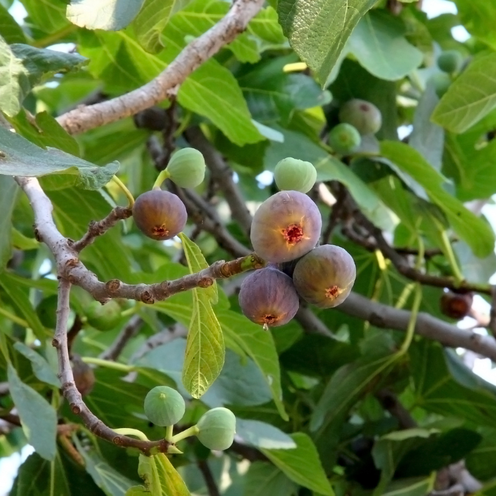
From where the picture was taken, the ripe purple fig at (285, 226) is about 623 millimetres away.
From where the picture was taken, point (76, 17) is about 771 millimetres away.
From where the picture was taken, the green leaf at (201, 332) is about 729 millimetres away.
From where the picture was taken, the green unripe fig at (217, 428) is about 752 millimetres away.
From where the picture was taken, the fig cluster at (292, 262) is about 676 millimetres away.
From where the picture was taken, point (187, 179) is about 753 millimetres away.
